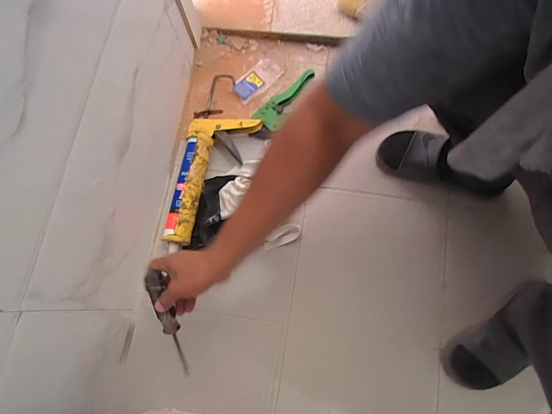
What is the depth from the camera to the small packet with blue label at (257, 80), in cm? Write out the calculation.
Edges: (238, 97), (276, 64)
Physical size across the view ~ 11.7 cm
Size in the image = sqrt((276 - 238)**2 + (97 - 64)**2) = 50 px
Focal length ~ 290 px
Depth = focal length * physical size / size in the image = 290 * 11.7 / 50 = 67.9 cm
